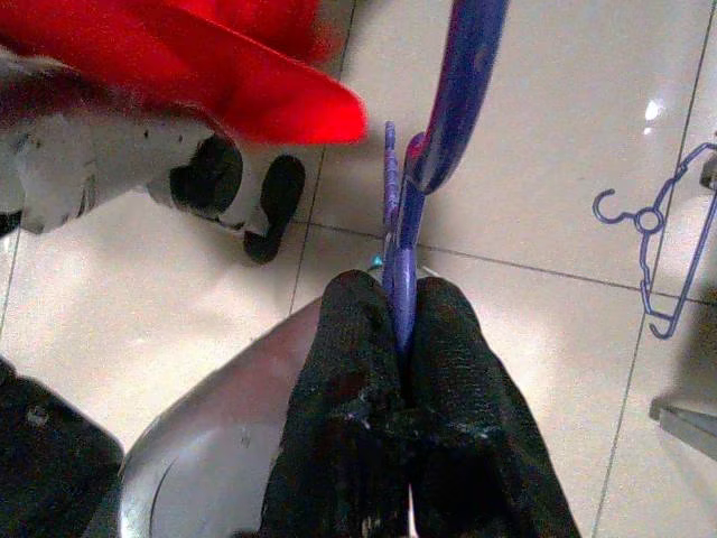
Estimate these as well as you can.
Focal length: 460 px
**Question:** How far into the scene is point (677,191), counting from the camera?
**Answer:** around 63.9 cm

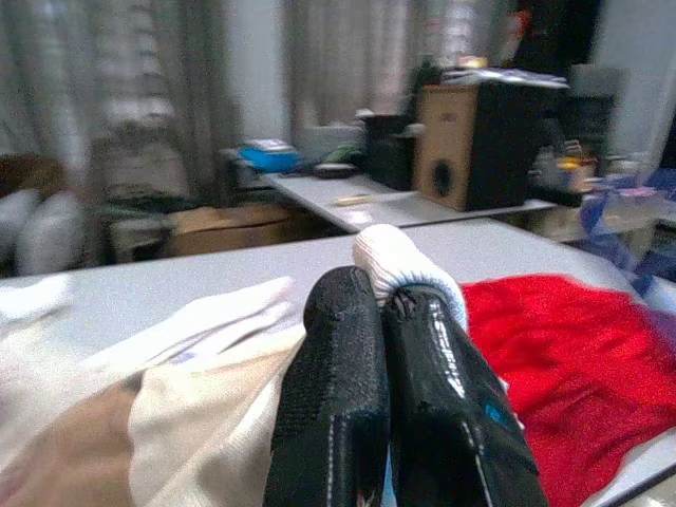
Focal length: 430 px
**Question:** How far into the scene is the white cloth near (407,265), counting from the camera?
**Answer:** around 9.1 cm

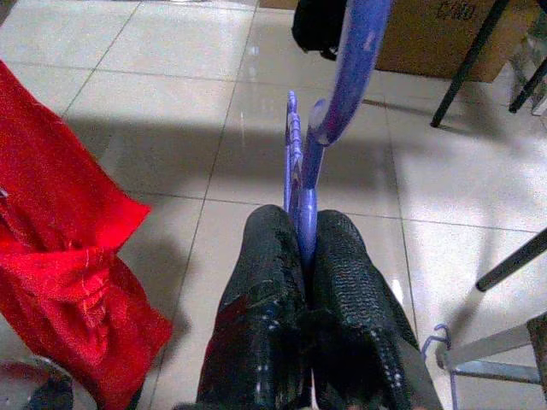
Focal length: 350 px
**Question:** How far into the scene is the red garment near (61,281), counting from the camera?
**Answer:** around 31.7 cm

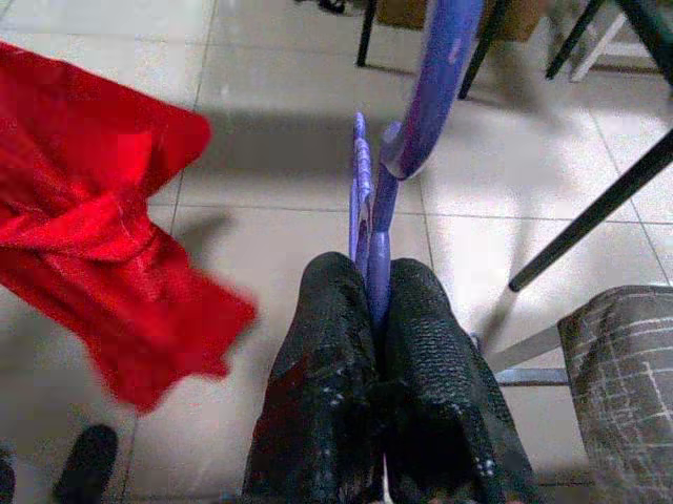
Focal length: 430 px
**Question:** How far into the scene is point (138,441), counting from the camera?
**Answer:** around 67.1 cm

